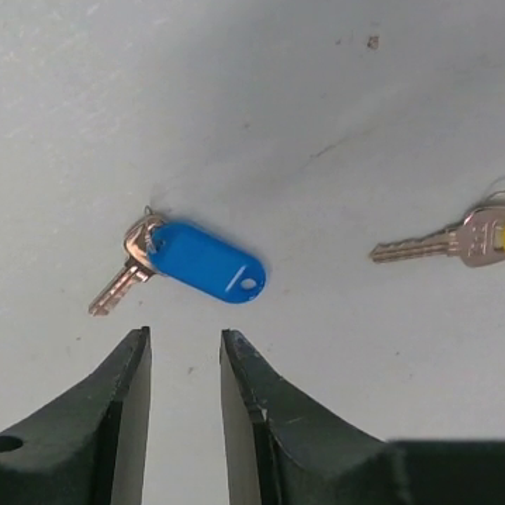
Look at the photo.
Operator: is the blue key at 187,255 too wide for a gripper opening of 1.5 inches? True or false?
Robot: False.
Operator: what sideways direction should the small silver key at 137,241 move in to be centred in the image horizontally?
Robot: right
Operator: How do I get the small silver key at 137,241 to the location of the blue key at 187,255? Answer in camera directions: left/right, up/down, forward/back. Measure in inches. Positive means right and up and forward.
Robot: +0.7, -0.2, -0.1
